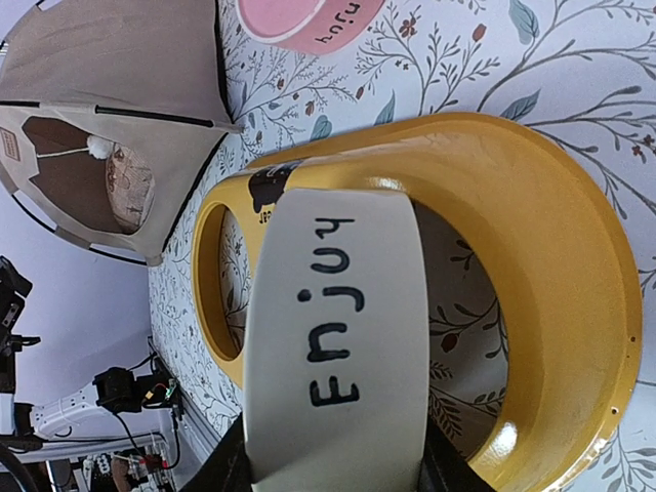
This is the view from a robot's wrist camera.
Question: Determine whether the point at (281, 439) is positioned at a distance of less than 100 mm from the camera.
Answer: Yes.

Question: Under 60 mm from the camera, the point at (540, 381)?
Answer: No.

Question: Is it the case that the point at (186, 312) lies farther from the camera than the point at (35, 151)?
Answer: Yes.

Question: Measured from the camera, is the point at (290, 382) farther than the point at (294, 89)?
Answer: No.

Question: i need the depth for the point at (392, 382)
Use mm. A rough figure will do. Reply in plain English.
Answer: The camera is 70 mm from the point at (392, 382).

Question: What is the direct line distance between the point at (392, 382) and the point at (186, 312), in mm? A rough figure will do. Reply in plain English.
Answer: Close to 490 mm.

